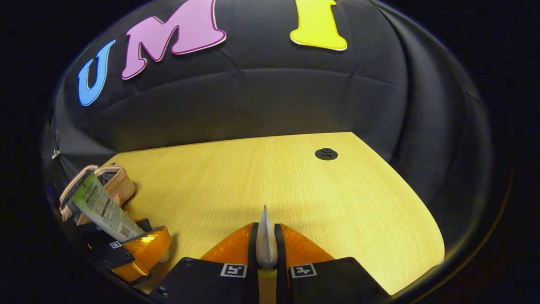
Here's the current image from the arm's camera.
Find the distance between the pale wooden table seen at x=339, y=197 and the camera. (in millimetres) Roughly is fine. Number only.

209

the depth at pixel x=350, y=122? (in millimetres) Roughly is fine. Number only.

416

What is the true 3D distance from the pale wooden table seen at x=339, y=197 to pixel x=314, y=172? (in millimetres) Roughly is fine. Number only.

79

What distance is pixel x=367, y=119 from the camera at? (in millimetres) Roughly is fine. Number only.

405

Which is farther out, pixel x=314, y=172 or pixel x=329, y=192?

pixel x=314, y=172

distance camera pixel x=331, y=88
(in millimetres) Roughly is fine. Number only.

354

